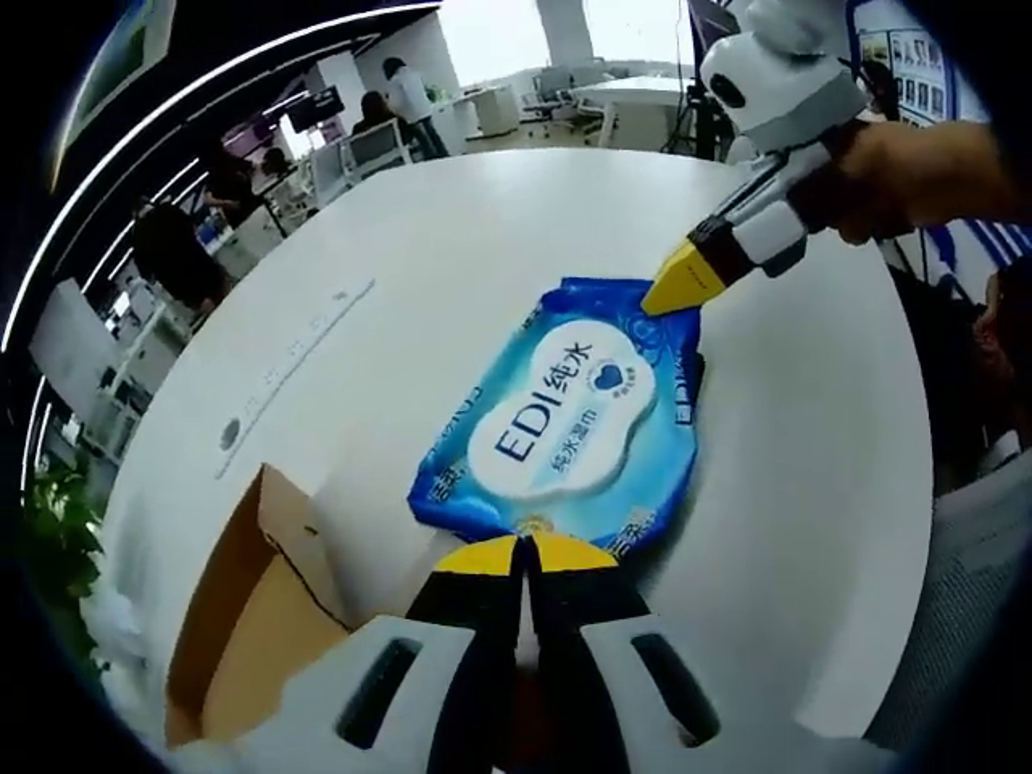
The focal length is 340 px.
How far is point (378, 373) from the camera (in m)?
0.263
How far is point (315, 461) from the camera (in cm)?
22.4
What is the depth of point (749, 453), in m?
0.160
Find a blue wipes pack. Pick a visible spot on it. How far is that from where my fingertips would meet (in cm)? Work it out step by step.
Where the fingertips would meet: pixel (520, 516), depth ≈ 12.4 cm
Blue wipes pack: pixel (571, 442), depth ≈ 15.5 cm
Forward = object depth - fingertip depth = 15.5 - 12.4 = 3.1 cm
Right of the fingertips ≈ 2.3 cm
Down from the fingertips ≈ -2.4 cm
Distance = sqrt(forward^2 + right^2 + down^2) = sqrt(3.1^2 + 2.3^2 + (-2.4)^2) = 4.5 cm
